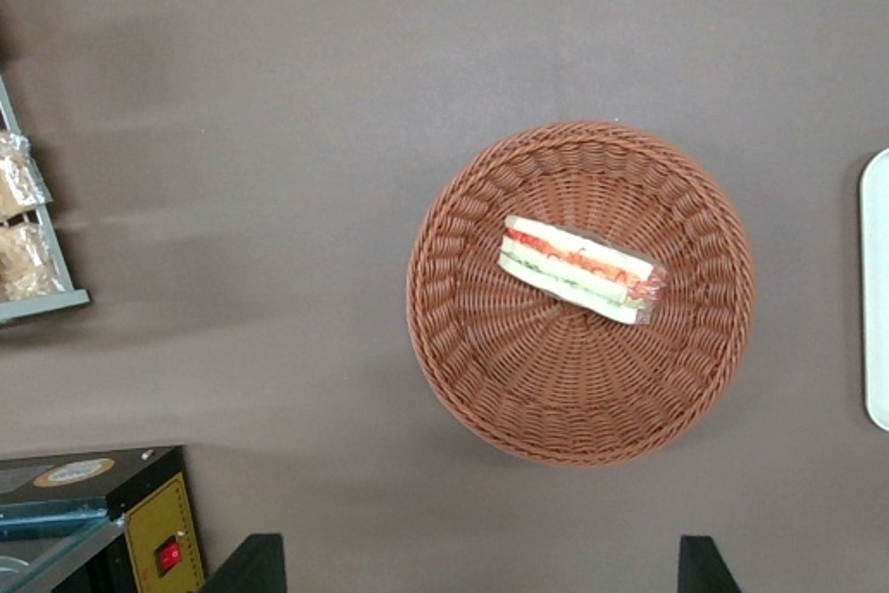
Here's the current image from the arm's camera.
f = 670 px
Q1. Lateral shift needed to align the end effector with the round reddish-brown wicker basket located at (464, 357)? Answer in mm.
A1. Something like 51 mm left.

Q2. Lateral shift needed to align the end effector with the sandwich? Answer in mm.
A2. Something like 48 mm right.

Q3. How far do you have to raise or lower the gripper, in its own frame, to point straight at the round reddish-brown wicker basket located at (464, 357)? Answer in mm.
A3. The gripper should go 44 mm down.

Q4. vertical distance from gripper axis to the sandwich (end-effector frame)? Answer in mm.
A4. Estimate: 39 mm up.

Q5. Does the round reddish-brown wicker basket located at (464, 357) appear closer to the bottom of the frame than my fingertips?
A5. No.

